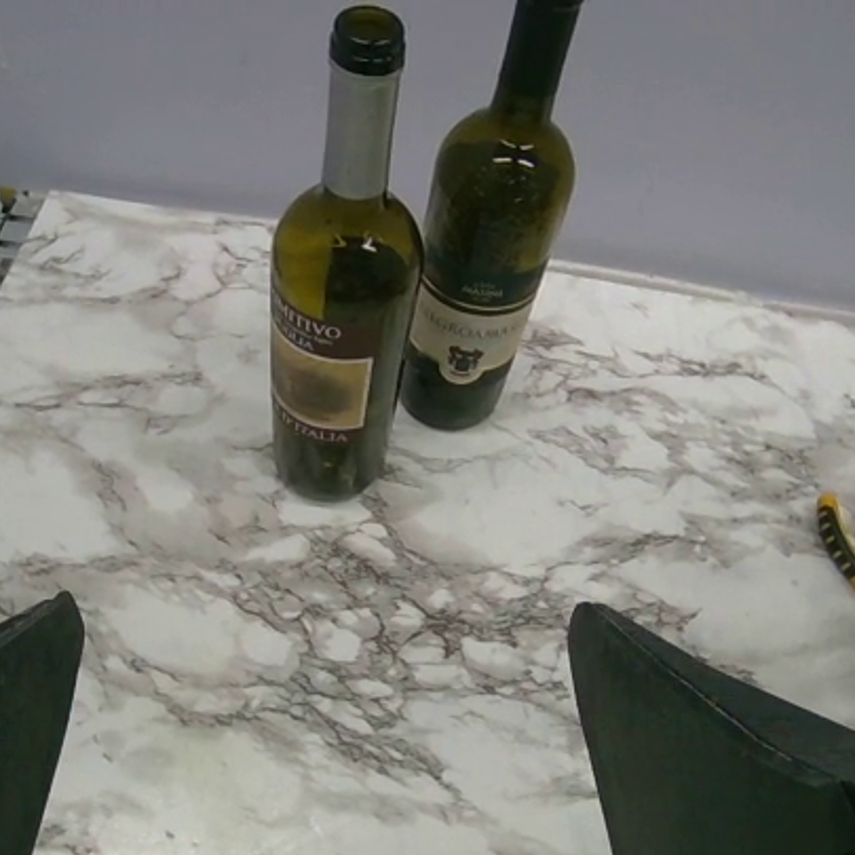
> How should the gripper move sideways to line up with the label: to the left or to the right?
left
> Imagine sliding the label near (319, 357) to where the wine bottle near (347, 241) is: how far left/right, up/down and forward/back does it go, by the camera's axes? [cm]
right: 1 centimetre, up: 4 centimetres and back: 4 centimetres
